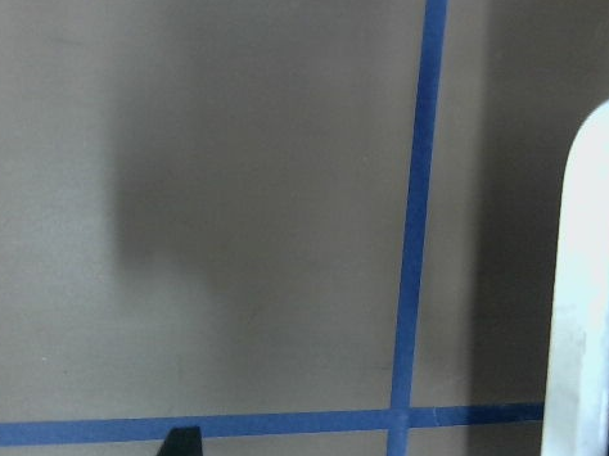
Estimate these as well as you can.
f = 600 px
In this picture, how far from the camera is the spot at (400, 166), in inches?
10.3 in
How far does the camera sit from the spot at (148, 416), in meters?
0.255 m
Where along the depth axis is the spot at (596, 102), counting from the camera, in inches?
11.0 in
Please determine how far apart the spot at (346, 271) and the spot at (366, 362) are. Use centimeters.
4.5 cm
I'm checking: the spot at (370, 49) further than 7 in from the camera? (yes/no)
Yes
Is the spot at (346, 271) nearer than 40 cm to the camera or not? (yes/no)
Yes
